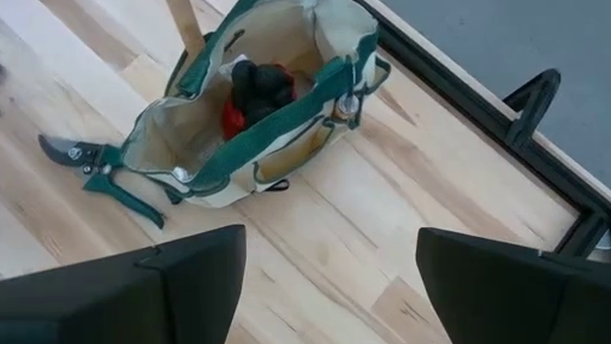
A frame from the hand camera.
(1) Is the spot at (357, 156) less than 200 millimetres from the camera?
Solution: no
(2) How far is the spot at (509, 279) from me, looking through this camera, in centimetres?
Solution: roughly 7.2 centimetres
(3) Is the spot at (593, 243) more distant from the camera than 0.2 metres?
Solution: yes
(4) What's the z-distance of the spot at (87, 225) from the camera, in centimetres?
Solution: roughly 37.8 centimetres
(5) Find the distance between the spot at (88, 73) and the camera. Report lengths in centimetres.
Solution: roughly 41.5 centimetres
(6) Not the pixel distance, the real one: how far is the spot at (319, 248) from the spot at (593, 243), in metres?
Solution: roughly 0.272 metres
